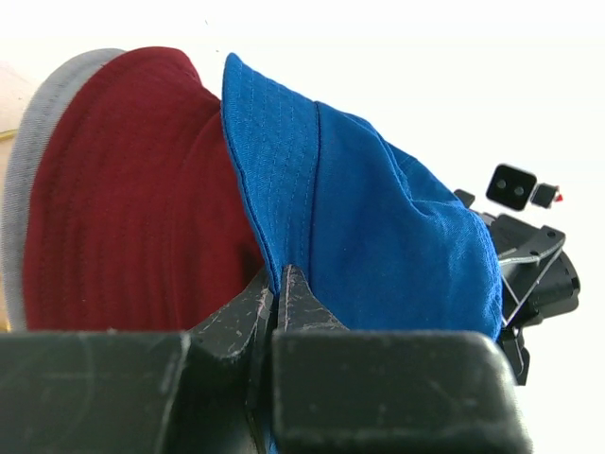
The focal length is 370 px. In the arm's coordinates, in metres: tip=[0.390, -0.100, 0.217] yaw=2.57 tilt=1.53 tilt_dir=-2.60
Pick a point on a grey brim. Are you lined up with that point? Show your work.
Grey brim: pixel (28, 189)
Where the gripper would land if it went straight down: (171, 273)
Error right in the picture ≈ -0.015 m
Error up in the picture ≈ 0.034 m
Picture right, in the arm's axes = (cos(yaw), sin(yaw)) = (cos(2.57), sin(2.57)) = (-0.841, 0.541)
Picture up, in the arm's axes = (-sin(yaw), cos(yaw)) = (-0.541, -0.841)
Move = error right * picture right + error up * picture up = -0.015 * (-0.841, 0.541) + 0.034 * (-0.541, -0.841) = (-0.006, -0.037) m
Target = tip + move = (0.390, -0.100) + (-0.006, -0.037) = (0.384, -0.137) m
Length of the move = sqrt((-0.006)^2 + (-0.037)^2) = 0.037 m
Lined up (within 0.02 m)? 0.037 >= 0.02, so no
